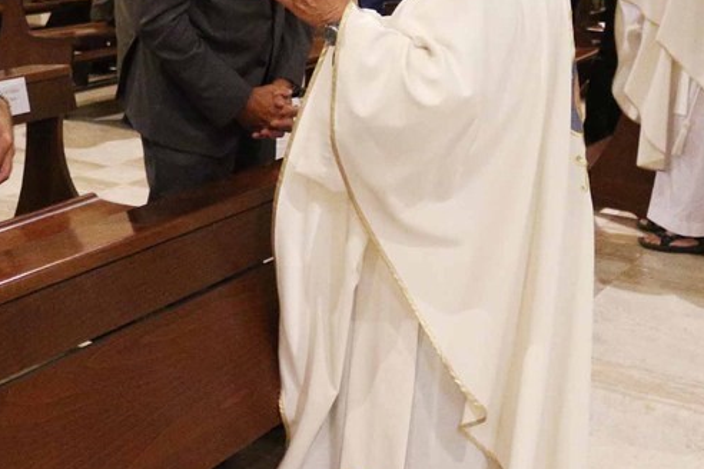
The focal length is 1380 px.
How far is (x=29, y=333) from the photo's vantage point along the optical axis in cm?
233

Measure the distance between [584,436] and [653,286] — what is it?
2.78m

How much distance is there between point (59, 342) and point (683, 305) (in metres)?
3.25

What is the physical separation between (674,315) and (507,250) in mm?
2689

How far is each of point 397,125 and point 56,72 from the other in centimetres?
201

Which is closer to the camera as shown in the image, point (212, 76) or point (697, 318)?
point (212, 76)

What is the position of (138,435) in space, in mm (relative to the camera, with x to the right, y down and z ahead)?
(-414, 388, 2672)

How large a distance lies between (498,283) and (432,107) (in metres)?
0.35

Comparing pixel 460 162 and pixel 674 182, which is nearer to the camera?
pixel 460 162

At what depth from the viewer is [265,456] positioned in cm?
363

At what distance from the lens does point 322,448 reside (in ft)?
8.80

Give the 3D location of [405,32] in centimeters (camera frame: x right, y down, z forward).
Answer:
(10, -37, 251)

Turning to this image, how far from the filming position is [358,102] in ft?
8.07

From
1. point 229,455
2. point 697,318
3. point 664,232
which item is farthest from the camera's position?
point 664,232

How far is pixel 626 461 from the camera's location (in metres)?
3.83

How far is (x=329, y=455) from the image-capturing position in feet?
8.79

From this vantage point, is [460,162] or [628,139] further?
[628,139]

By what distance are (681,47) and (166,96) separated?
2.81 m

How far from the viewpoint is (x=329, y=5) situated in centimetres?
263

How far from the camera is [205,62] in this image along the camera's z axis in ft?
10.3

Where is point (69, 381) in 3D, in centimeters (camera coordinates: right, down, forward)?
(-50, 26, 245)

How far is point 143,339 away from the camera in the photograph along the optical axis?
2.65 metres

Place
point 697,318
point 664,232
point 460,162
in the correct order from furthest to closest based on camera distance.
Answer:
point 664,232
point 697,318
point 460,162
